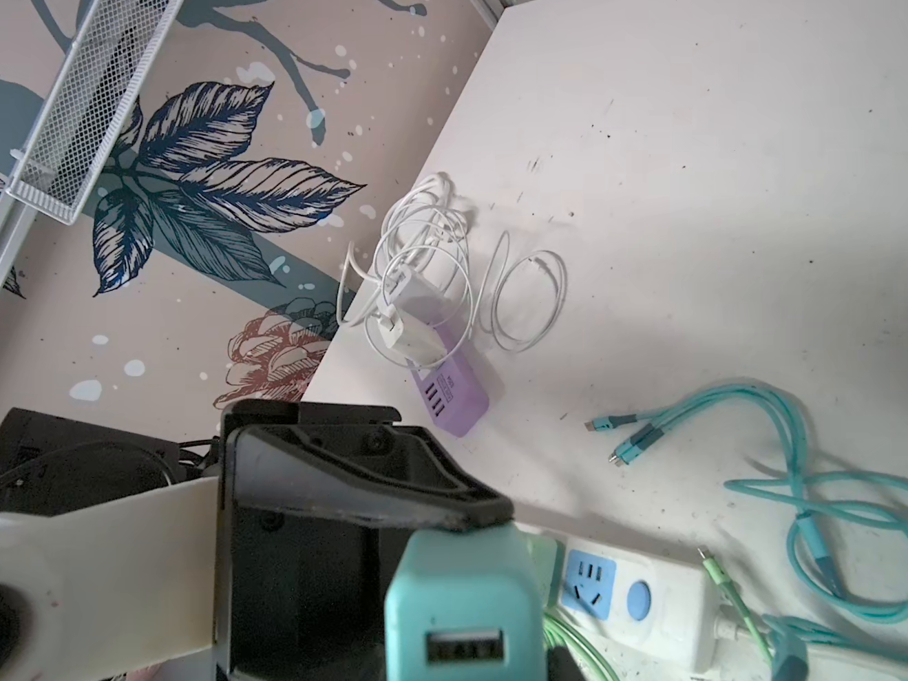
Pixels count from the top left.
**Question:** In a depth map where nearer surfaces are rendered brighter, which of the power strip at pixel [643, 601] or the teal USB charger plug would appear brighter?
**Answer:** the teal USB charger plug

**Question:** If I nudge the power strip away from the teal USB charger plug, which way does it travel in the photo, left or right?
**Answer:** right

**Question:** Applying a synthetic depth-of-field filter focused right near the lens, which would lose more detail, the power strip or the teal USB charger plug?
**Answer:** the power strip

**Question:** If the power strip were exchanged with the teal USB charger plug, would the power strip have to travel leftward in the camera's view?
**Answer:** yes

